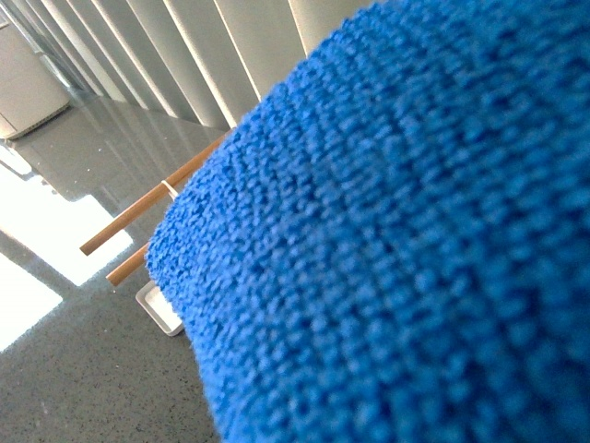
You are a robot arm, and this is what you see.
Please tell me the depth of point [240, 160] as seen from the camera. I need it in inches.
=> 3.2 inches
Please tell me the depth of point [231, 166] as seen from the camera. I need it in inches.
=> 3.2 inches
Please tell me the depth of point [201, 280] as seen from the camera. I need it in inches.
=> 2.9 inches
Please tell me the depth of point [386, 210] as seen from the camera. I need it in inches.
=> 2.2 inches
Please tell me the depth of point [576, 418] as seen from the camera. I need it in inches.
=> 1.5 inches
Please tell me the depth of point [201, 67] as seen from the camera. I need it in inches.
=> 25.4 inches
